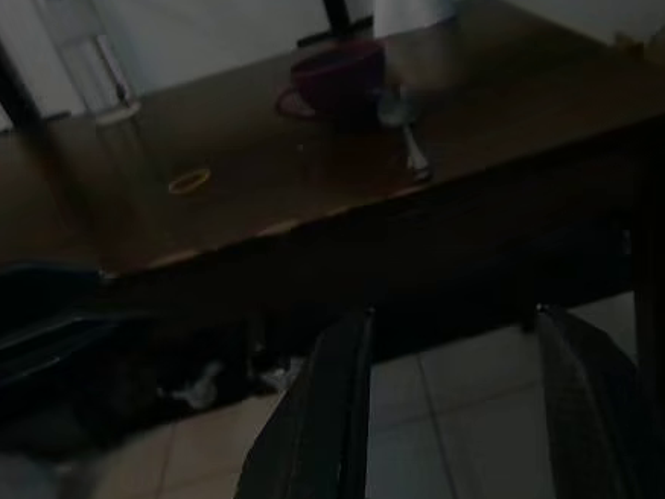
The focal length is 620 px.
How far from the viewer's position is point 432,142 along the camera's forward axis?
0.480 m

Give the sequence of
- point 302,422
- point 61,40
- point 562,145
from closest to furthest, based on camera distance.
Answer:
point 302,422
point 562,145
point 61,40

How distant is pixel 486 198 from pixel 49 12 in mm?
703

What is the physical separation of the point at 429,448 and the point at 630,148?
2.457 ft

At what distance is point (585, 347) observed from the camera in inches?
3.51

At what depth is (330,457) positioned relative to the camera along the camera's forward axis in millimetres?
73

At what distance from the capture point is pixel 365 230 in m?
0.432

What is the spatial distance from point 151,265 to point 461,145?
0.237m

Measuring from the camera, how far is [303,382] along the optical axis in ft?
0.283

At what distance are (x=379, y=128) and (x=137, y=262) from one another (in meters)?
0.230

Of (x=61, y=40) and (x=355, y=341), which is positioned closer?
(x=355, y=341)

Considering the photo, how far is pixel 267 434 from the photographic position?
0.271ft

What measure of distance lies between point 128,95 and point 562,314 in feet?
3.036

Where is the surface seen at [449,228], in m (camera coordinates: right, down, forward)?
(0.083, -0.014, 0.433)

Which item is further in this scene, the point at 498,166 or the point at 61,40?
the point at 61,40

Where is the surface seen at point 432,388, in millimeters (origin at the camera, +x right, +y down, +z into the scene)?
(188, 260, 1151)

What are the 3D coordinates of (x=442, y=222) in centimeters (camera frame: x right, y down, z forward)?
(7.7, -1.8, 43.1)

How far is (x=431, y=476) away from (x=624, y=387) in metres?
0.981

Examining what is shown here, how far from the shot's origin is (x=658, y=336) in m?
0.480

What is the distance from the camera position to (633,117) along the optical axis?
40.2cm

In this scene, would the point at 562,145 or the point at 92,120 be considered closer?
the point at 562,145

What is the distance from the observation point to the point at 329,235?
1.420 ft

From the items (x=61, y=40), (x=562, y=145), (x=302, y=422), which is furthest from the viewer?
(x=61, y=40)
